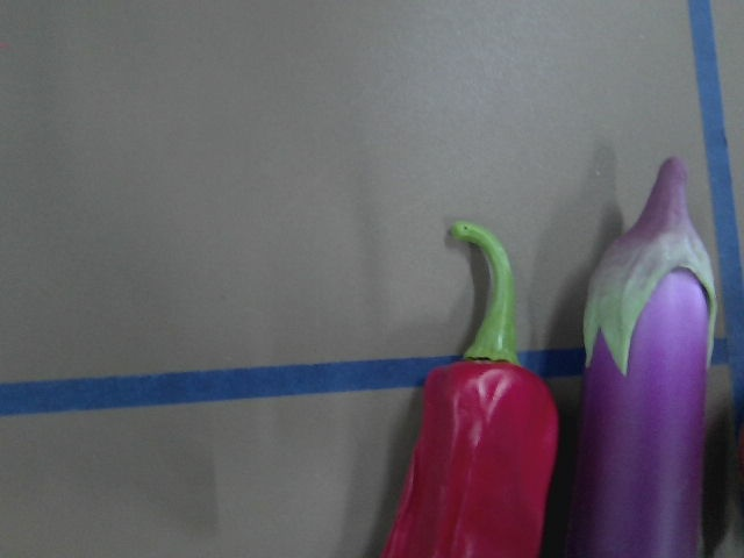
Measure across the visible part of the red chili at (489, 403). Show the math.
Physical size ≈ 4.1 cm
Opposite edges: (424, 390), (556, 418)
Size in the image = √((556 - 424)² + (418 - 390)²) = 135 px
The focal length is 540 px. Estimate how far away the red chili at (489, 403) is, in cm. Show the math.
Distance from the camera = focal length × physical size / size in the image = 540 × 4.1 / 135 = 16.4 cm
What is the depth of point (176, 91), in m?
0.178
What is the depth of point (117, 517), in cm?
16.7
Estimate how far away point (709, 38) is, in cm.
21.1
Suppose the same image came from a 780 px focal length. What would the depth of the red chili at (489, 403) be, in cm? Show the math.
Distance from the camera = focal length × physical size / size in the image = 780 × 4.1 / 135 = 23.7 cm
